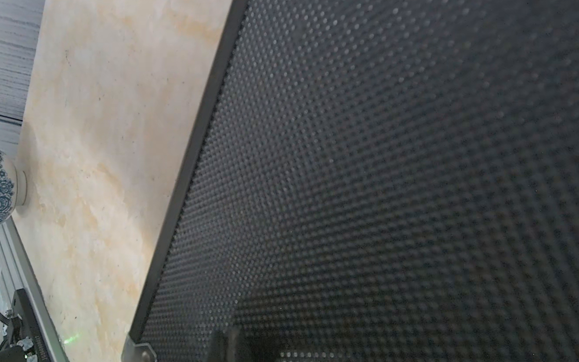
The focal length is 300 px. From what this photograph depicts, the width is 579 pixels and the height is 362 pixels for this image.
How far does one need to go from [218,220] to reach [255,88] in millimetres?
45

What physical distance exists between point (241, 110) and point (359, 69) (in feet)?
0.123

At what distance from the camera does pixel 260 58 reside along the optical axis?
0.088m

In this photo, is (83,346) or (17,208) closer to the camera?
(83,346)

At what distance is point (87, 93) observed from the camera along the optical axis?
25.6 cm

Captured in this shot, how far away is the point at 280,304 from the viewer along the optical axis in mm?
94

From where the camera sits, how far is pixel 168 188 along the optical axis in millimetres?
199

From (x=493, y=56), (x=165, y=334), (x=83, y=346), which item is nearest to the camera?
(x=493, y=56)

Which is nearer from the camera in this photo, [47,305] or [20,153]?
[47,305]

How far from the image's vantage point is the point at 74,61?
270mm

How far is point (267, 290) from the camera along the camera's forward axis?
9.6 centimetres

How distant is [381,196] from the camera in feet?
0.259

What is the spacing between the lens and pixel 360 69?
76 mm

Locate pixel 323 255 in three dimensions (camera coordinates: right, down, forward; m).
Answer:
(0.008, 0.019, 0.088)

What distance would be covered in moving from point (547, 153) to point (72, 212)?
34.8 centimetres

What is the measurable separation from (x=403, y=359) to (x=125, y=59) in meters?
0.259

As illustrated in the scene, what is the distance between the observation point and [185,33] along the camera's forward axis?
0.189 m

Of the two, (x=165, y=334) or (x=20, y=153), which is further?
(x=20, y=153)

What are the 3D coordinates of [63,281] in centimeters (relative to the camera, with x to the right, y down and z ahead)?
(-24.7, 10.3, 28.6)

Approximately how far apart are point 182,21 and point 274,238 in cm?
16.9

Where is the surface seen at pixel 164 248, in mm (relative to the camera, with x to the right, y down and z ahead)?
(-54, 27, 119)

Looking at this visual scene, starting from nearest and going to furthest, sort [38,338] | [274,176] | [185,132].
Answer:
[274,176] → [185,132] → [38,338]

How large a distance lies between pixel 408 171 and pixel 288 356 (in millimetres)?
61
